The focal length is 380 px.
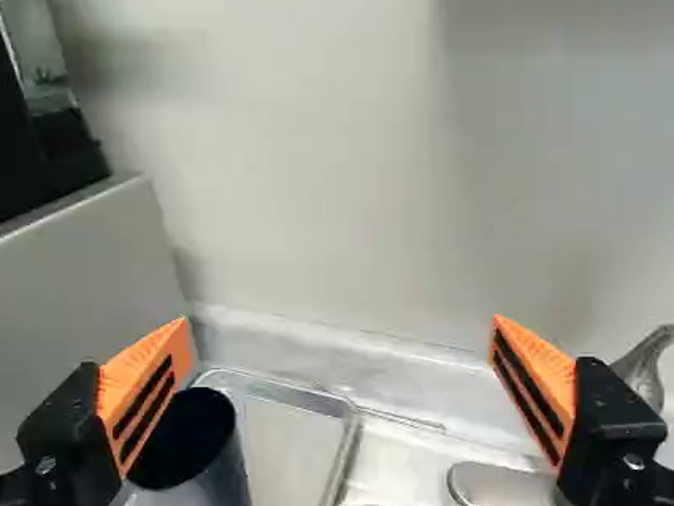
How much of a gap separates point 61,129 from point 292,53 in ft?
0.760

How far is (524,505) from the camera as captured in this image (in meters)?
0.401

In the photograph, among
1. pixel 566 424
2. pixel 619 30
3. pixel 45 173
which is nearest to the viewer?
pixel 566 424

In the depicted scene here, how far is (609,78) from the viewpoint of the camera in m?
0.305

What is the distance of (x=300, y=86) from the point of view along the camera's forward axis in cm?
38.3

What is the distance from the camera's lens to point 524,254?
0.399 metres

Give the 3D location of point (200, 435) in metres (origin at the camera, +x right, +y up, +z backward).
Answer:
(-0.127, -0.170, -0.357)

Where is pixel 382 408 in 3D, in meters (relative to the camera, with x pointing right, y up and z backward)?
(0.061, -0.210, -0.517)

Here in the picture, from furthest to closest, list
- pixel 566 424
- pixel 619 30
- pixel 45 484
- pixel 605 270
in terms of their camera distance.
pixel 605 270 → pixel 619 30 → pixel 566 424 → pixel 45 484

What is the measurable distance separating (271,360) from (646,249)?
46.3cm

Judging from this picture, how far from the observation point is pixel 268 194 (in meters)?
0.457

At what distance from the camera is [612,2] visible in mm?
281

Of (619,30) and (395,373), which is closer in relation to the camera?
(619,30)

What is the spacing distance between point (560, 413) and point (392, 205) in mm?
310

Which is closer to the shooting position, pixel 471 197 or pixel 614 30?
pixel 614 30

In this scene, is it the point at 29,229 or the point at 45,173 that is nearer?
the point at 29,229

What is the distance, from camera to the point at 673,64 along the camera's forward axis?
0.945 feet

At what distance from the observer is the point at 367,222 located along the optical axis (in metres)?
0.435

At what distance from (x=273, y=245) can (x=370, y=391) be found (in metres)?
0.237

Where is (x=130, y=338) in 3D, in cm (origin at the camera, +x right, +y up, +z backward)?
(-22.4, -9.3, -41.1)

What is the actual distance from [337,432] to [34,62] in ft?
1.686

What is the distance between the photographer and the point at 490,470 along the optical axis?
43.6cm

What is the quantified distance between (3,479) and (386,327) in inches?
16.81
